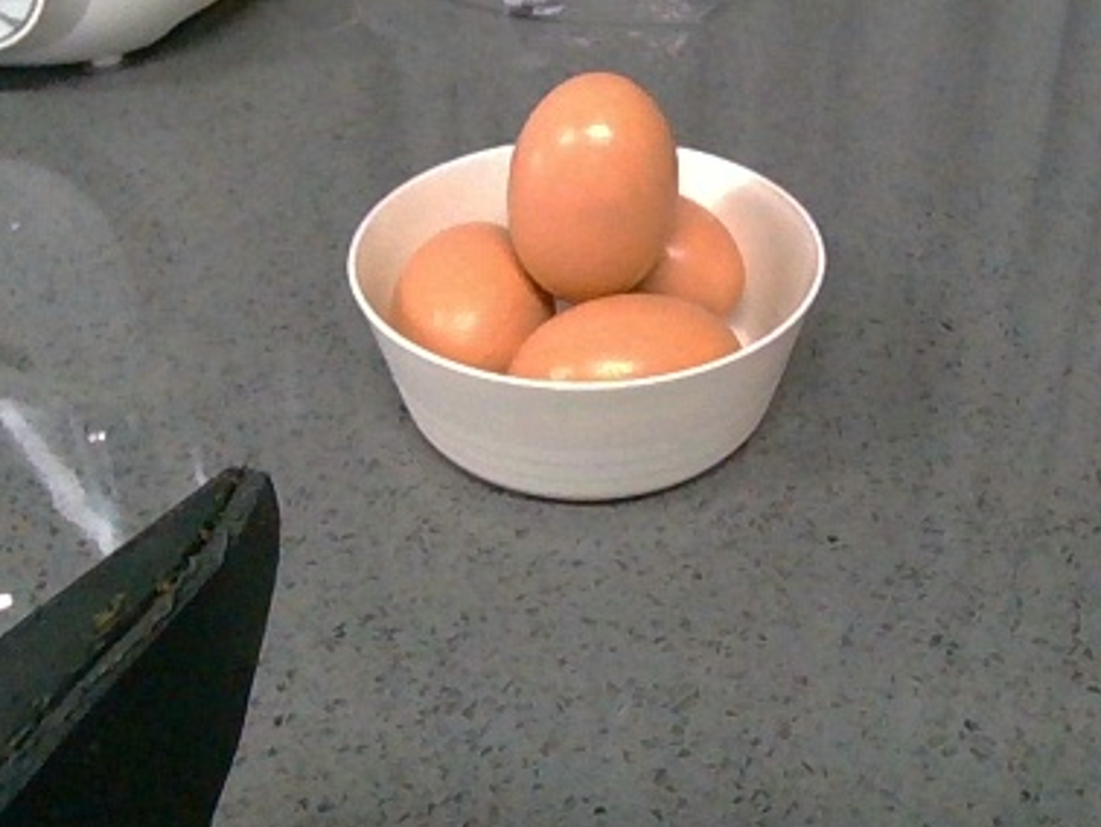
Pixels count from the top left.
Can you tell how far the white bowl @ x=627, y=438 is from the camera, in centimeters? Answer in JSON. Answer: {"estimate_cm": 26}
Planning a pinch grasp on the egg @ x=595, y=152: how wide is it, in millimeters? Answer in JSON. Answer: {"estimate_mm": 41}
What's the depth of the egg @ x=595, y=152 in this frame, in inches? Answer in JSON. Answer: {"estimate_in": 11}
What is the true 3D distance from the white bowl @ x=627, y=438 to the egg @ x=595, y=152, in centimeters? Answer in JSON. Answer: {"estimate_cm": 7}
